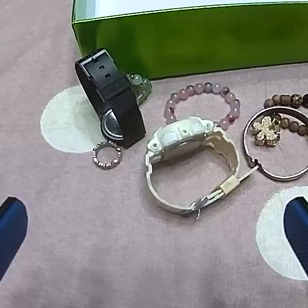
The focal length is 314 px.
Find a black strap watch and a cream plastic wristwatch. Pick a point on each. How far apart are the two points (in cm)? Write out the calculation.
Black strap watch: at (111, 98), depth ≈ 20.2 cm
Cream plastic wristwatch: at (190, 164), depth ≈ 22.6 cm
Offset in the image plane ≈ 7.2 cm
Depth offset = 22.6 − 20.2 = 2.4 cm
Straight-line distance = √(offset in the image plane² + depth offset²) = √(7.2² + 2.4²) = 7.6 cm
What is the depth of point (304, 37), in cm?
24.7
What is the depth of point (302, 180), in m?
0.211
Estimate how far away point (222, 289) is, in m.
0.172
